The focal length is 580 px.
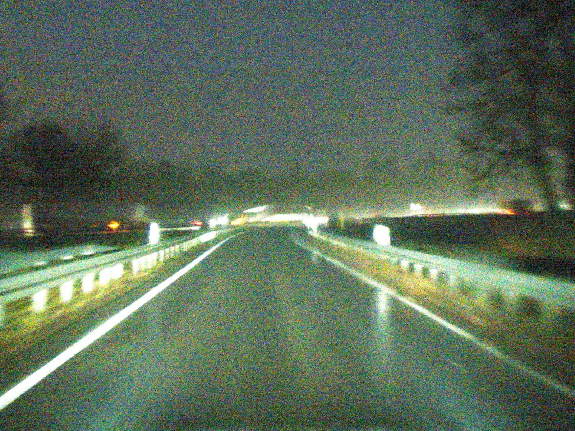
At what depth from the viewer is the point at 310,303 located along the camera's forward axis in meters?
10.9

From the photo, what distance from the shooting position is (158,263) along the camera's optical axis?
1837 centimetres

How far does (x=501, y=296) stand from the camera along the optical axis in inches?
528

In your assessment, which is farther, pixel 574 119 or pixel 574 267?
pixel 574 119

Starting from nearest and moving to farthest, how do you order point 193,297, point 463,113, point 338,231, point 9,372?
point 9,372
point 193,297
point 463,113
point 338,231

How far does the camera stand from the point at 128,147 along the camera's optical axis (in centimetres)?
2833

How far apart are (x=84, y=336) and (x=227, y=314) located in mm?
2854

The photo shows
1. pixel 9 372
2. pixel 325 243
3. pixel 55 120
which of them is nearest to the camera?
pixel 9 372

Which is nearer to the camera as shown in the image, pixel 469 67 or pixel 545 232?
pixel 545 232

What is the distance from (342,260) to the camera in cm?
2254

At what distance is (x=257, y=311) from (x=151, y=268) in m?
8.32

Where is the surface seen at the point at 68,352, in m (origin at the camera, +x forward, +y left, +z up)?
(6.48, 2.47, -1.47)

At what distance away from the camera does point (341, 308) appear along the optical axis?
34.7ft

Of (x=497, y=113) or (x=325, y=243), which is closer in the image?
(x=497, y=113)

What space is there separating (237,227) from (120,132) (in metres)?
34.4

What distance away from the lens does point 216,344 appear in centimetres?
723

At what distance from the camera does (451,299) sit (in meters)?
11.0

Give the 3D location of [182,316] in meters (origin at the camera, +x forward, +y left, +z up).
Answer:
(9.36, 1.70, -1.57)

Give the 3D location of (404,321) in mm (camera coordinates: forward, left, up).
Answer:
(9154, -1829, -1579)

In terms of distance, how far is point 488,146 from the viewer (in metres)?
16.3

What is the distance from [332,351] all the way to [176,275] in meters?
9.22

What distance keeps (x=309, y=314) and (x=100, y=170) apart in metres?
18.8

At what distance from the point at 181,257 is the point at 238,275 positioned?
7.04 metres
